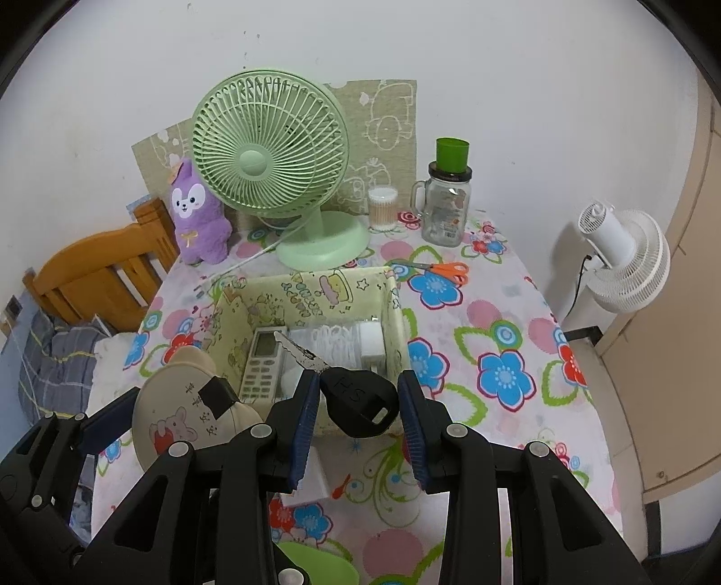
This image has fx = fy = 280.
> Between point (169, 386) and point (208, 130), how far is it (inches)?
about 11.6in
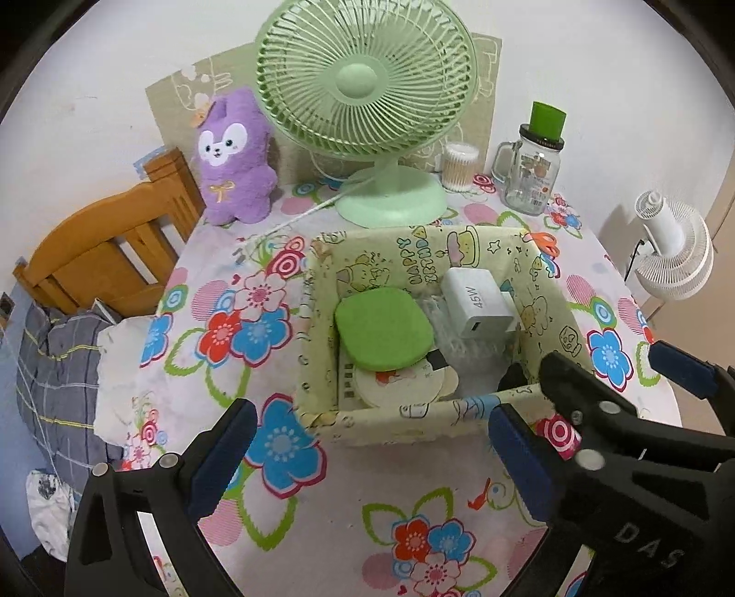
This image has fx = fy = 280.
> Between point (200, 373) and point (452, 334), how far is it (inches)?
about 10.5in
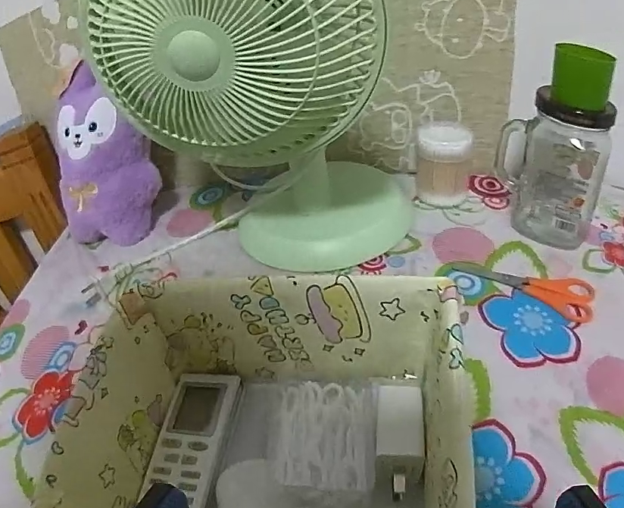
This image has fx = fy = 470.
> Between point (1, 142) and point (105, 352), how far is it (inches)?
about 17.6in
